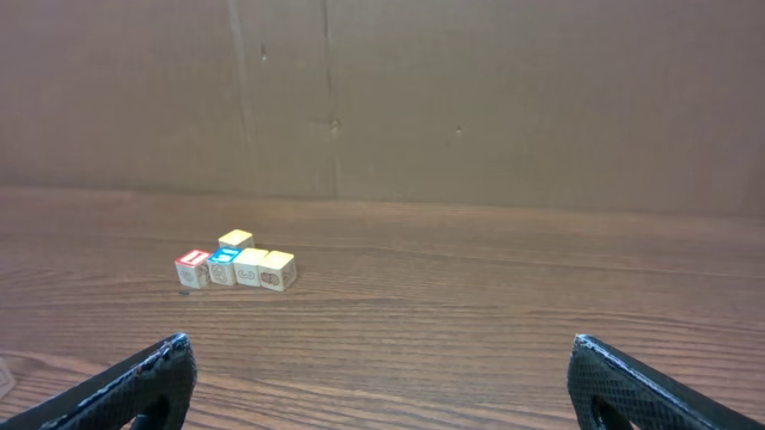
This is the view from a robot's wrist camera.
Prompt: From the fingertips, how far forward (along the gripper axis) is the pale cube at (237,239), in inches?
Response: Approx. 13.5 in.

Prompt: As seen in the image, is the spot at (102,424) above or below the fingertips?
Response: In the image, the spot at (102,424) is below the fingertips.

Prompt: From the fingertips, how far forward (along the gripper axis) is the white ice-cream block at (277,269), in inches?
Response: Approx. 11.0 in.

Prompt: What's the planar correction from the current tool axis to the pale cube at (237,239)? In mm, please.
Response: The gripper should go 175 mm left and 154 mm down.

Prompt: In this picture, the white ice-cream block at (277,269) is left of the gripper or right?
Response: Left for the white ice-cream block at (277,269).

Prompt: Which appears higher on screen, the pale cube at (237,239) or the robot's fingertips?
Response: The pale cube at (237,239) is higher in the image.

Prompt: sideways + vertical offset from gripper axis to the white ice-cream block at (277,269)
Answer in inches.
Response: Move 4.3 in left and 6.1 in down.

